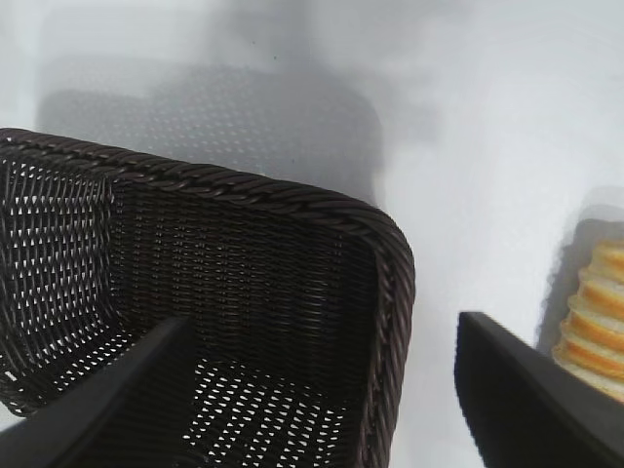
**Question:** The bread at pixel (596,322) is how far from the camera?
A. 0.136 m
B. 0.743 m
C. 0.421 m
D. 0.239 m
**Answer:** D.

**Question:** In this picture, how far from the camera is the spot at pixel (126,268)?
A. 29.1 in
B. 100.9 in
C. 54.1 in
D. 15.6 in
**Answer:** D.

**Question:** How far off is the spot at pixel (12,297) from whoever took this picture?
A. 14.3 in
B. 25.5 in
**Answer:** A.

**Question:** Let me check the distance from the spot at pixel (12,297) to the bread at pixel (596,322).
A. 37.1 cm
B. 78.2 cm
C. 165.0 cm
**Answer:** A.

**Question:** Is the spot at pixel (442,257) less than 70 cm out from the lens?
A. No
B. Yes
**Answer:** B.

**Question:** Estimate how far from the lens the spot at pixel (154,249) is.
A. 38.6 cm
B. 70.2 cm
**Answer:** A.

